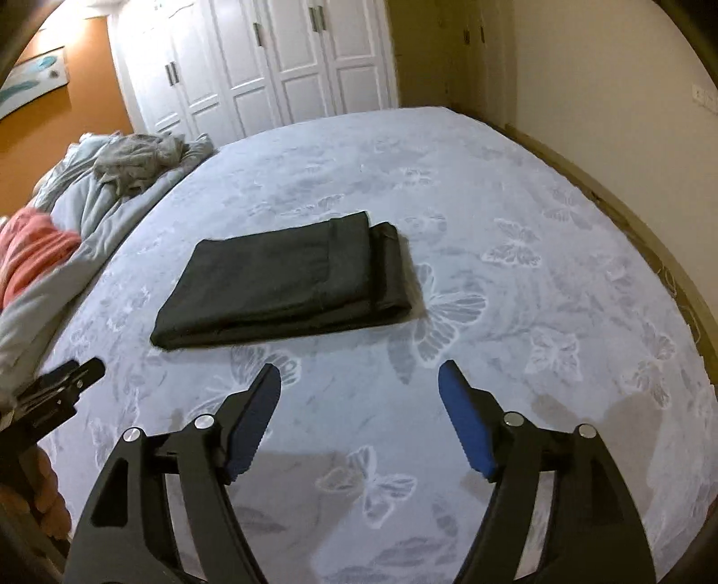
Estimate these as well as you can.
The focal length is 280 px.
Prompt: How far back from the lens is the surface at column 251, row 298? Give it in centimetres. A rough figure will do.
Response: 27 centimetres

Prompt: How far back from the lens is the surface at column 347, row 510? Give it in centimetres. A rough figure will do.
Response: 15 centimetres

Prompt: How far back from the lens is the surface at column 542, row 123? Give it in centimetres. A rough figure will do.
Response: 153 centimetres

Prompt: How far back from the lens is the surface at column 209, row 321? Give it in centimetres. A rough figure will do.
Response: 26 centimetres

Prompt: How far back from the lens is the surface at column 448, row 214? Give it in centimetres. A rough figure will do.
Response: 39 centimetres

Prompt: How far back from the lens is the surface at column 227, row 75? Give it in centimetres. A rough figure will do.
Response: 138 centimetres

